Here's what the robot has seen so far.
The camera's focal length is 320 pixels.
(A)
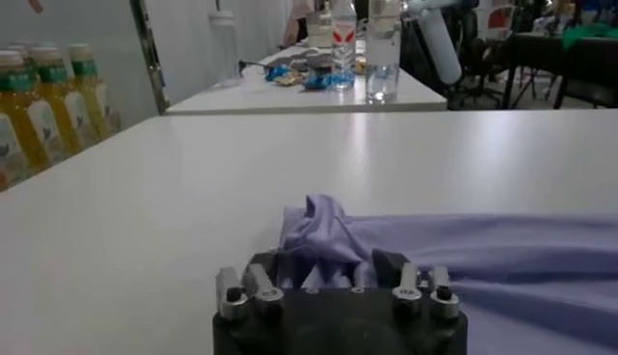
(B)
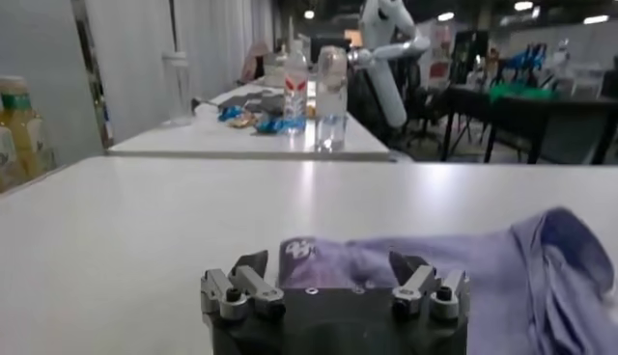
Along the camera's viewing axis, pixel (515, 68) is 584.0 cm out.
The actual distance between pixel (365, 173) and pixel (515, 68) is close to 679.4 cm.
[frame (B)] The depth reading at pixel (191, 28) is 314.8 cm.
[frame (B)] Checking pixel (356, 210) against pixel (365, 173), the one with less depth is pixel (356, 210).
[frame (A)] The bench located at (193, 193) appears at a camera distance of 33.8 cm.
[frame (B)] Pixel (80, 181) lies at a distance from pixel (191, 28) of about 318.6 cm.
